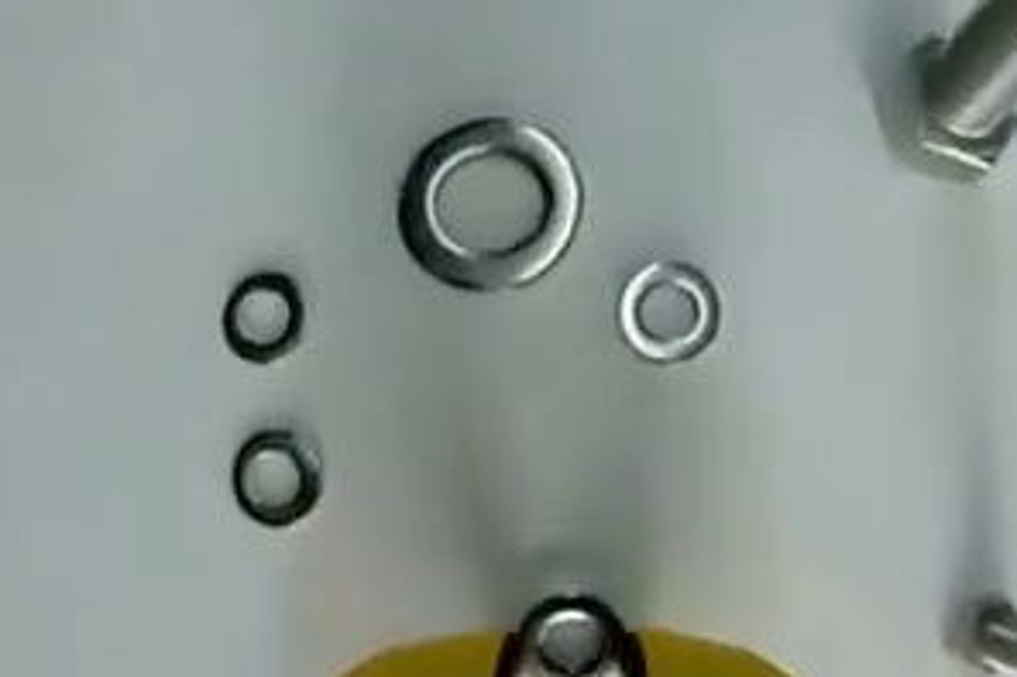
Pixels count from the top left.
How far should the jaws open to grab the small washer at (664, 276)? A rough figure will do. 2 cm
